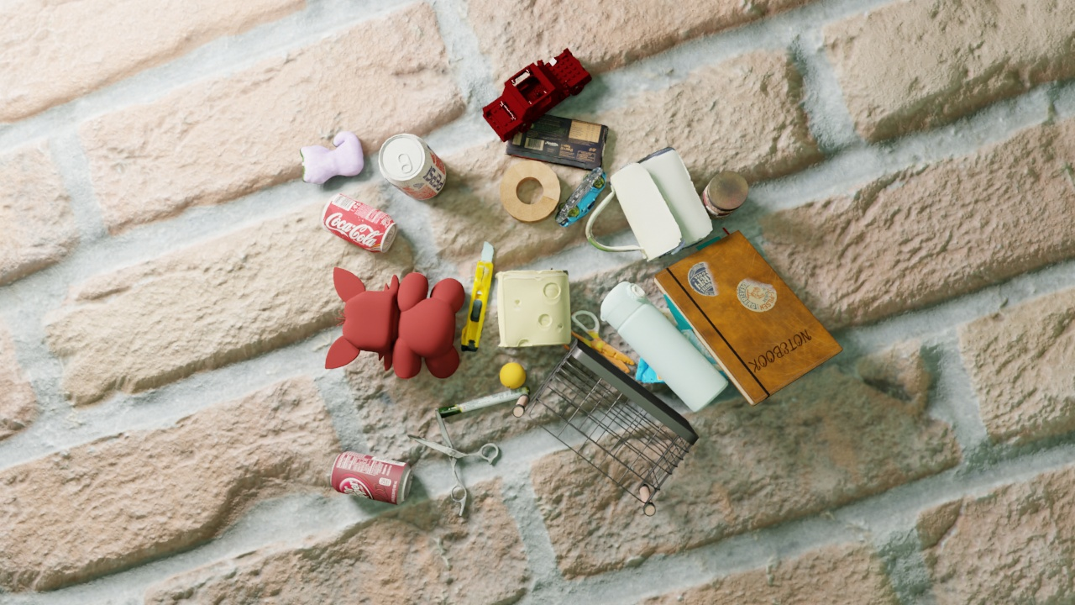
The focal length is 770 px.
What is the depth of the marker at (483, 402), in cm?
119.5
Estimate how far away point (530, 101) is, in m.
1.138
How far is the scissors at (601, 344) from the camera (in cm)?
118.8
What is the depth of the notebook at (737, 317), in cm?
110.3
